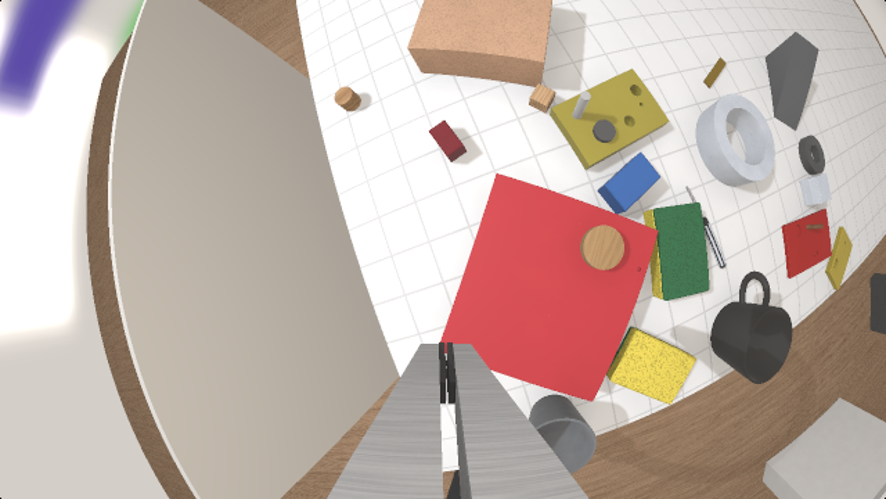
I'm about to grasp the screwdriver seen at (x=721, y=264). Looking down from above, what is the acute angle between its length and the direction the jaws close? 58 degrees
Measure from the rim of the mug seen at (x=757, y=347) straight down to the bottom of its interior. 8.0 cm
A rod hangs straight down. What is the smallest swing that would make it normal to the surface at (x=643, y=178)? 0 degrees
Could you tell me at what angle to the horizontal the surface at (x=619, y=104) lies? 0 degrees
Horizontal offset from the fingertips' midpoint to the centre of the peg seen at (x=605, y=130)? 21.5 cm
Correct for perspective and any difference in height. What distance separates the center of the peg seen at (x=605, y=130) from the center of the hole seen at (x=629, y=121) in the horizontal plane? 4.0 cm
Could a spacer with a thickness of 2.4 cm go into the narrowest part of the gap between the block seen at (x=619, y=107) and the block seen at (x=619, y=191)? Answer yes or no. No
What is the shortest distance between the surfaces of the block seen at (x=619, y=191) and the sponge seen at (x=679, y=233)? 2.1 cm
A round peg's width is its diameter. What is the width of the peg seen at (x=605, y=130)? 2.6 cm
